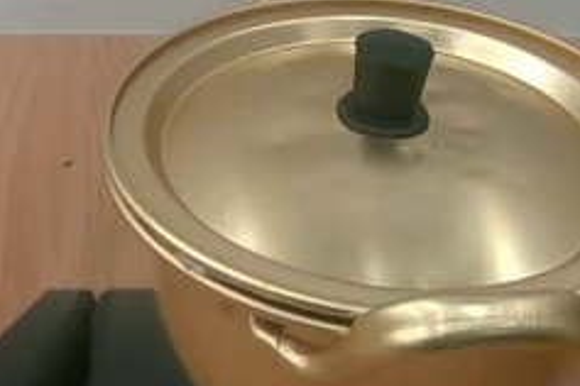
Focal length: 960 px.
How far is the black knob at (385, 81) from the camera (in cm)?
27.6
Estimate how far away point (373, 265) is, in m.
0.241
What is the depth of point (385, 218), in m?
0.253
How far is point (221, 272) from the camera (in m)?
0.234
